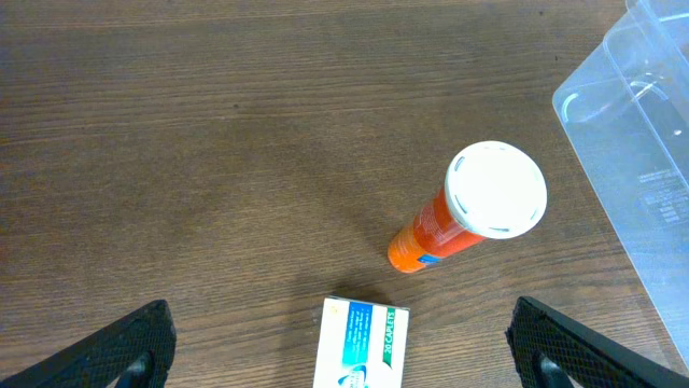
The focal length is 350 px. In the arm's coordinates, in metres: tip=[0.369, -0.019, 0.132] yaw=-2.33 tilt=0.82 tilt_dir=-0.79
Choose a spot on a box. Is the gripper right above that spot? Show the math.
Box: pixel (362, 343)
Where the gripper would land: (336, 322)
Error right in the image ≈ 0.015 m
Error up in the image ≈ -0.010 m
Image right, in the arm's axes = (cos(yaw), sin(yaw)) = (cos(-2.33), sin(-2.33)) = (-0.688, -0.725)
Image up, in the arm's axes = (-sin(yaw), cos(yaw)) = (0.725, -0.688)
Move = error right × image right + error up × image up = 0.015 × (-0.688, -0.725) + (-0.010) × (0.725, -0.688) = (-0.018, -0.004) m
Goal = tip + move = (0.369, -0.019) + (-0.018, -0.004) = (0.351, -0.023) m
Length of the move = √((-0.018)² + (-0.004)²) = 0.018 m
Lined up (within 0.02 m)? 0.018 < 0.02, so yes
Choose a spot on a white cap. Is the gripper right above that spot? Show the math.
White cap: pixel (496, 193)
Where the gripper would land: (336, 322)
Error right in the image ≈ 0.052 m
Error up in the image ≈ 0.040 m
Image right, in the arm's axes = (cos(yaw), sin(yaw)) = (cos(-2.33), sin(-2.33)) = (-0.688, -0.725)
Image up, in the arm's axes = (-sin(yaw), cos(yaw)) = (0.725, -0.688)
Move = error right × image right + error up × image up = 0.052 × (-0.688, -0.725) + 0.040 × (0.725, -0.688) = (-0.007, -0.065) m
Goal = tip + move = (0.369, -0.019) + (-0.007, -0.065) = (0.362, -0.084) m
Length of the move = √((-0.007)² + (-0.065)²) = 0.065 m
Lined up (within 0.02 m)? 0.065 ≥ 0.02, so no
